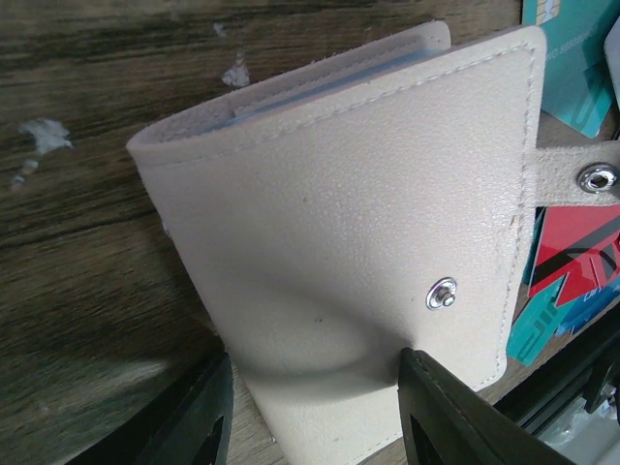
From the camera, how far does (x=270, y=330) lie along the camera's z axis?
77 mm

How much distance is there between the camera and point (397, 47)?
3.37 inches

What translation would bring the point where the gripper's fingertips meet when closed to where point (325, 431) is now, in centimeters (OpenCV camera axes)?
(0.2, 1.7, 0.4)

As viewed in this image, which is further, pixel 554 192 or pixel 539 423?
pixel 539 423

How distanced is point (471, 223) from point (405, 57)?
0.039 metres

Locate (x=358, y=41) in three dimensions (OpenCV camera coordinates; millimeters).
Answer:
(10, -42, 82)

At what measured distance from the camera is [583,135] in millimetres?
153

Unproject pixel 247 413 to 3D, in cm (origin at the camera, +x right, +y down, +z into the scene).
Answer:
(-1.9, 5.1, 10.9)

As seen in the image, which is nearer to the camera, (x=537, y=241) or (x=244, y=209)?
(x=244, y=209)

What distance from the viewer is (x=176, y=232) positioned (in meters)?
0.064

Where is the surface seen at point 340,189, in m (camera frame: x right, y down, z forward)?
(0.005, -0.008, 0.067)

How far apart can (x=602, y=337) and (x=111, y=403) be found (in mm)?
365

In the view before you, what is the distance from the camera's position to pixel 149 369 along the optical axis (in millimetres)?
85

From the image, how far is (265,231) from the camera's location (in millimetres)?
65

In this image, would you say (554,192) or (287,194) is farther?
(554,192)

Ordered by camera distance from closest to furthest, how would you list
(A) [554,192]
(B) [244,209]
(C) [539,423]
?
1. (B) [244,209]
2. (A) [554,192]
3. (C) [539,423]

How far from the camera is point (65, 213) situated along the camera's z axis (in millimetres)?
64

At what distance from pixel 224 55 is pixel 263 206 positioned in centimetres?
2.9

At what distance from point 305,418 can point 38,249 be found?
0.069 meters

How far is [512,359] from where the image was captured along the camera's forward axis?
8.34 inches

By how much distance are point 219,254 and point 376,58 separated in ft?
0.177

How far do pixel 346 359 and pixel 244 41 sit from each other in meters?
0.070

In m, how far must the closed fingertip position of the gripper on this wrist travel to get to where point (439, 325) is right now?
0.033

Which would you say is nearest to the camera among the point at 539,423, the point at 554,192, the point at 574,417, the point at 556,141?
the point at 554,192

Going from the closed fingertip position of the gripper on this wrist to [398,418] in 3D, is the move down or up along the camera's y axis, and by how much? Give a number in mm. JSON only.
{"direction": "down", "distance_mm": 18}

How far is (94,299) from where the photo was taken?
0.072 m

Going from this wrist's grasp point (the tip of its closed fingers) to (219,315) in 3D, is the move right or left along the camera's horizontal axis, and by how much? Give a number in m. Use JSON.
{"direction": "left", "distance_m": 0.019}
